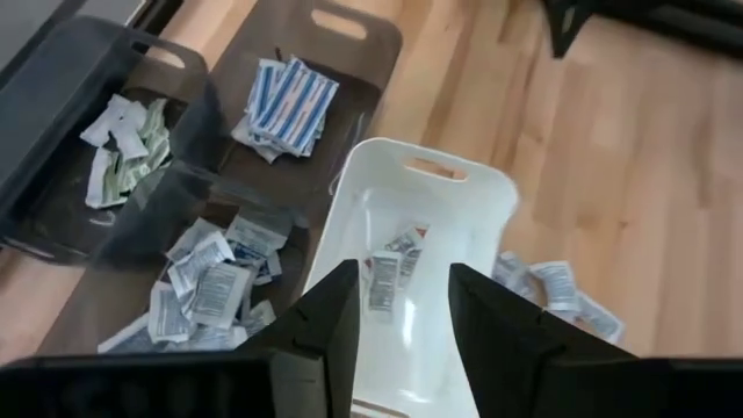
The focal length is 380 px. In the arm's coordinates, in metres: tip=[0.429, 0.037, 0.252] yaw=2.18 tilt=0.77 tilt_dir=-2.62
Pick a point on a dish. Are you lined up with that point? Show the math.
Dish: at (453, 238)
Going straight down, the gripper lands at: (365, 346)
Gap right in the picture ≈ 0.083 m
Gap up in the picture ≈ 0.098 m
Picture right, in the arm's axes = (cos(yaw), sin(yaw)) = (cos(2.18), sin(2.18)) = (-0.572, 0.820)
Picture up, in the arm's axes = (-sin(yaw), cos(yaw)) = (-0.820, -0.572)
Move = gap right · picture right + gap up · picture up = 0.083 · (-0.572, 0.820) + 0.098 · (-0.820, -0.572) = (-0.128, 0.012) m
Goal = tip + move = (0.429, 0.037) + (-0.128, 0.012) = (0.301, 0.049) m
Length of the move = √((-0.128)² + 0.012²) = 0.129 m
Lined up (within 0.02 m)? 0.129 ≥ 0.02, so no
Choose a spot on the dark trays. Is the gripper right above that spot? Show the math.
Dark trays: at (291, 87)
Going straight down, the gripper lands at: (365, 346)
Gap right in the picture ≈ -0.077 m
Gap up in the picture ≈ 0.238 m
Picture right, in the arm's axes = (cos(yaw), sin(yaw)) = (cos(2.18), sin(2.18)) = (-0.572, 0.820)
Picture up, in the arm's axes = (-sin(yaw), cos(yaw)) = (-0.820, -0.572)
Move = gap right · picture right + gap up · picture up = -0.077 · (-0.572, 0.820) + 0.238 · (-0.820, -0.572) = (-0.151, -0.199) m
Goal = tip + move = (0.429, 0.037) + (-0.151, -0.199) = (0.278, -0.162) m
Length of the move = √((-0.151)² + (-0.199)²) = 0.250 m
Lined up (within 0.02 m)? 0.250 ≥ 0.02, so no
